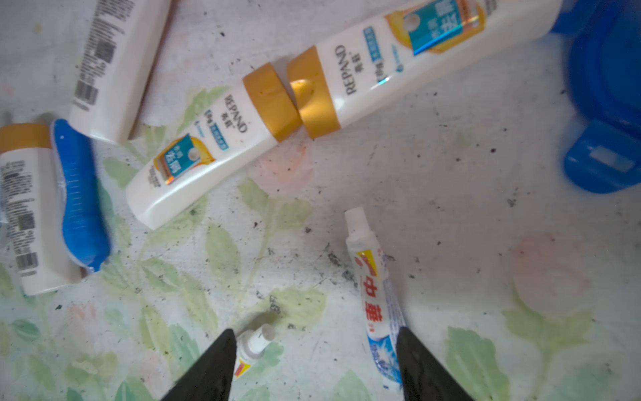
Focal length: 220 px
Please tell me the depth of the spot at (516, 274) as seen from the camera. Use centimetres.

12.3

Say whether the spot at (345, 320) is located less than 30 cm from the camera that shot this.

Yes

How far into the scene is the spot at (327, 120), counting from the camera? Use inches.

4.7

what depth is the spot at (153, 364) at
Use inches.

7.1

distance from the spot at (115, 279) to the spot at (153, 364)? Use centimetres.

7.1

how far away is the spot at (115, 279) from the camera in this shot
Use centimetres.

18.2

